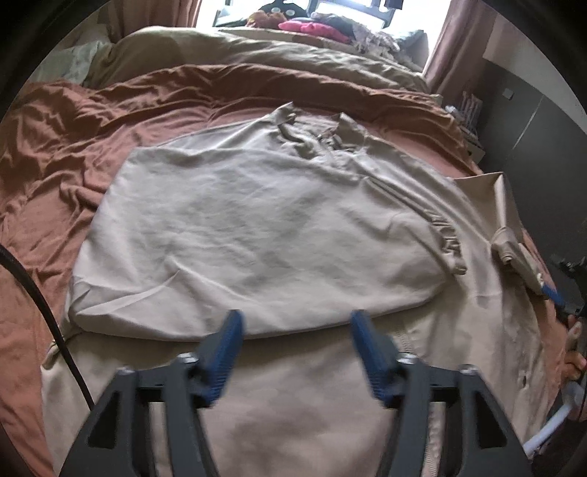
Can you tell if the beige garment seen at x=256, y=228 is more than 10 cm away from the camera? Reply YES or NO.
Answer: YES.
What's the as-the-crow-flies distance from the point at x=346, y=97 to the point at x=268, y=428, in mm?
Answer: 658 mm.
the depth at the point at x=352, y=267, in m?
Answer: 0.220 m.
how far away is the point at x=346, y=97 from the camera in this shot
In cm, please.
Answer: 47.6 cm.
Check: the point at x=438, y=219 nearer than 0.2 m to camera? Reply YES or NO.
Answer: NO.
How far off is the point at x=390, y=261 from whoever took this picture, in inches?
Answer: 8.7 in.
